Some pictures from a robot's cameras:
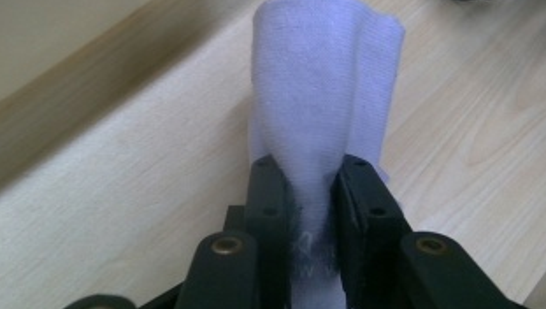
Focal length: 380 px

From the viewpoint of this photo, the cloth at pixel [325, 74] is 8 centimetres away.
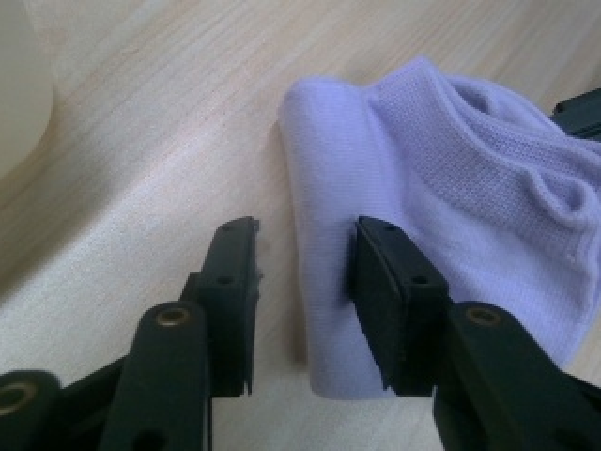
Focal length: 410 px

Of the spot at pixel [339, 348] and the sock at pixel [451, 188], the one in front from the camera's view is the spot at pixel [339, 348].
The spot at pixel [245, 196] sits 12 centimetres from the camera.
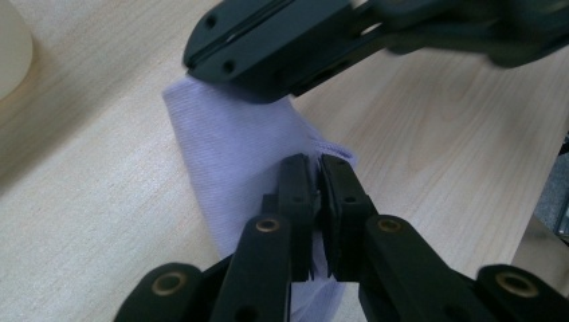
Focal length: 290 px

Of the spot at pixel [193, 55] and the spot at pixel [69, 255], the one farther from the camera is the spot at pixel [69, 255].
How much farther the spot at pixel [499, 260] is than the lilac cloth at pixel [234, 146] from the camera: 6 centimetres.
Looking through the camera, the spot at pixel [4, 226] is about 10 centimetres away.
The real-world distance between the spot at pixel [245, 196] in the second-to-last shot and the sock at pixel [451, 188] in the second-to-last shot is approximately 6 centimetres.
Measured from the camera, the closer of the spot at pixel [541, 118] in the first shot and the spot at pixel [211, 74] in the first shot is the spot at pixel [211, 74] in the first shot.
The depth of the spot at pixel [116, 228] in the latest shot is 11 centimetres.
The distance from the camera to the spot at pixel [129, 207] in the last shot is 11 centimetres.
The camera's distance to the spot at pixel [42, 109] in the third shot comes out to 11 centimetres.
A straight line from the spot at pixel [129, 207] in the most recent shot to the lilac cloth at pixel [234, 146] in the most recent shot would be 5 centimetres long.
